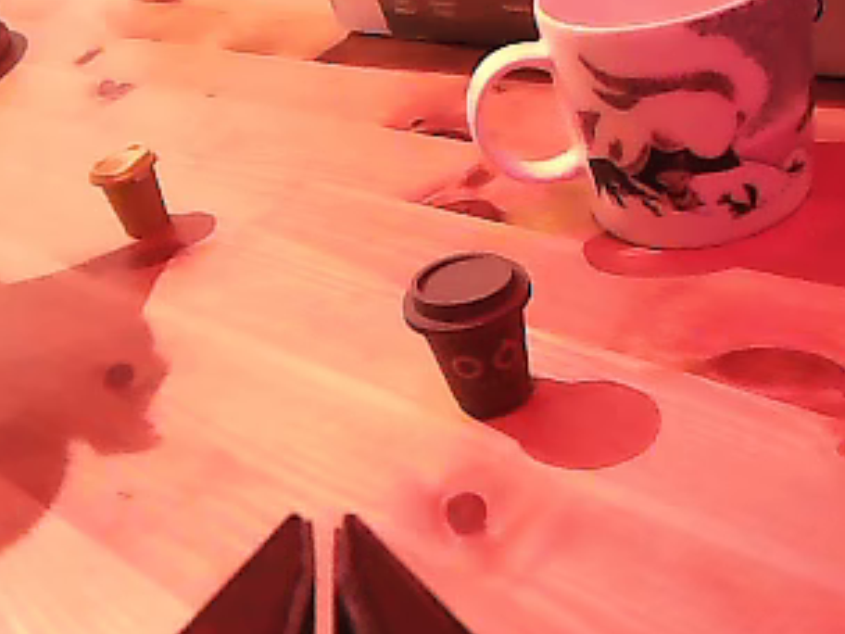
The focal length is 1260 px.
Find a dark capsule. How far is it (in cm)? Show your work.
Position in the image: (471, 332)
Opposite edges: (465, 254), (470, 415)
Apparent size = √((470 - 465)² + (415 - 254)²) = 161 px
Actual size ≈ 4.8 cm
Depth = focal length × actual size / apparent size = 1260 × 4.8 / 161 = 37.6 cm
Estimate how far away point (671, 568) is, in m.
0.309
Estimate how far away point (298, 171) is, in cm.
56.3
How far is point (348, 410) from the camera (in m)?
0.402
